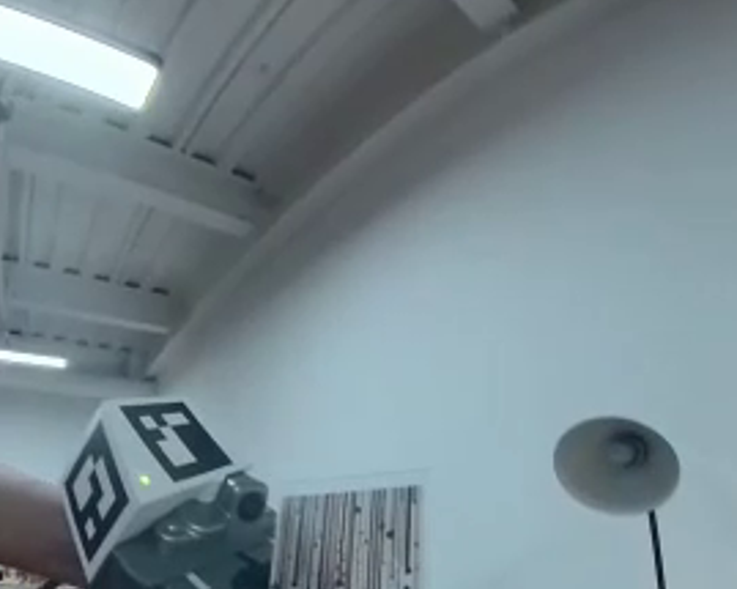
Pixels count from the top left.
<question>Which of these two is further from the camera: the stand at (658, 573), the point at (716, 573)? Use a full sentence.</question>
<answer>Between the stand at (658, 573) and the point at (716, 573), the more distant from the lens is the point at (716, 573).</answer>
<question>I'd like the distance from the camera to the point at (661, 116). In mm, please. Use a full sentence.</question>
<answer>The range from the camera to the point at (661, 116) is 935 millimeters.</answer>
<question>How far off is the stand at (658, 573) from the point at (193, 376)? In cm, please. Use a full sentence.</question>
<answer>A straight line from the point at (193, 376) to the stand at (658, 573) would be 333.4 centimeters long.</answer>
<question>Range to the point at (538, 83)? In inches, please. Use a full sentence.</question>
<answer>The range from the camera to the point at (538, 83) is 51.5 inches.</answer>
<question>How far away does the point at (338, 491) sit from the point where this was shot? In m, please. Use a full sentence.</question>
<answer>Along the camera's viewing axis, the point at (338, 491) is 0.203 meters out.</answer>
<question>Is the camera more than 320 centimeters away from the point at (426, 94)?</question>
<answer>nope</answer>
